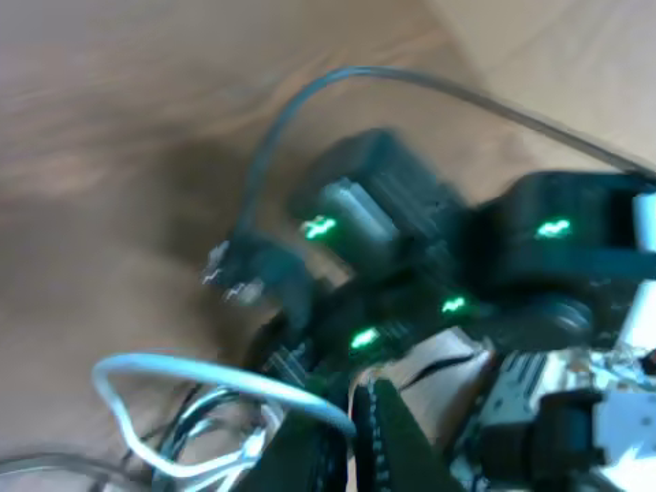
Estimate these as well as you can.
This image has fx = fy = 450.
From pixel (86, 351), how far is pixel (358, 328)?
A: 19.0 centimetres B: 10.7 centimetres C: 3.4 centimetres D: 6.0 centimetres
=> A
what is distance between pixel (567, 268) and pixel (351, 237)
A: 6.6 centimetres B: 9.8 centimetres C: 4.5 centimetres D: 14.4 centimetres
=> B
Need depth of pixel (108, 429) from the camera.
A: 17.4 centimetres B: 30.1 centimetres C: 52.2 centimetres
=> B
How far off is pixel (473, 241) from whoever took this picture?
A: 22.4 centimetres B: 37.9 centimetres C: 64.2 centimetres
=> A
